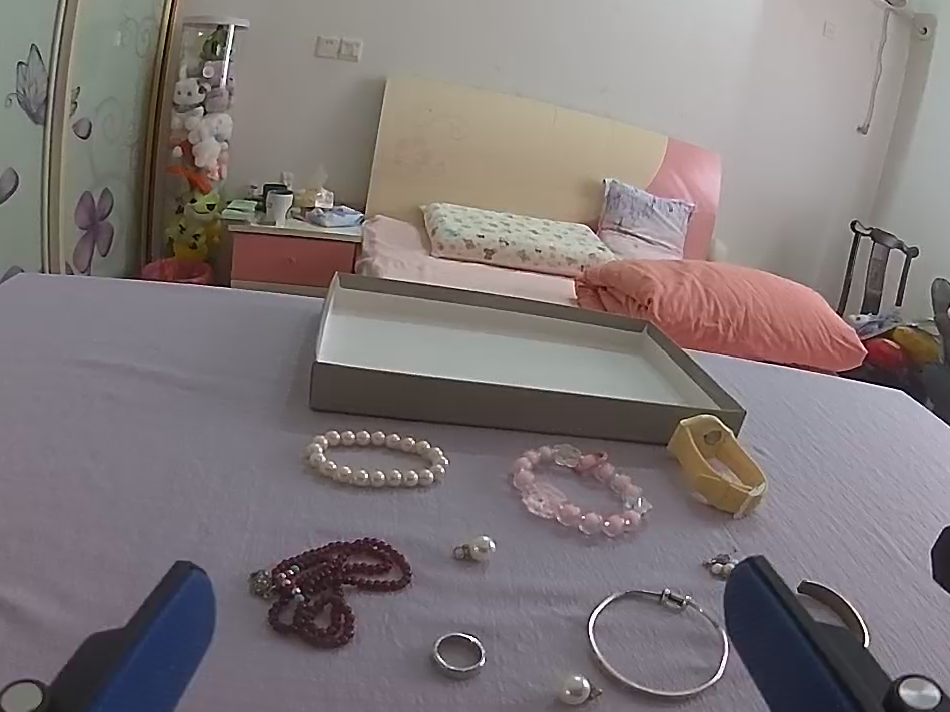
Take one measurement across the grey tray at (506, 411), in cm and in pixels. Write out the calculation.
Real span ≈ 34.4 cm
Opposite edges: (315, 339), (716, 380)
Apparent span = √((716 − 315)² + (380 − 339)²) = 403 px
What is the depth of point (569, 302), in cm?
183.2
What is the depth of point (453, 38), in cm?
208.5
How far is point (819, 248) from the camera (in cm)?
279.4
